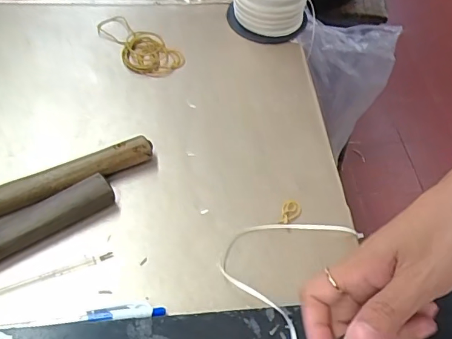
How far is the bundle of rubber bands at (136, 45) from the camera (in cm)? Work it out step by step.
Edges: (103, 20), (170, 74)
Real span ≈ 9.7 cm
Apparent span = √((170 - 103)² + (74 - 20)²) = 86 px
Focal length ≈ 450 px
Distance from the camera = focal length · real span / apparent span = 450 · 9.7 / 86 = 50.8 cm
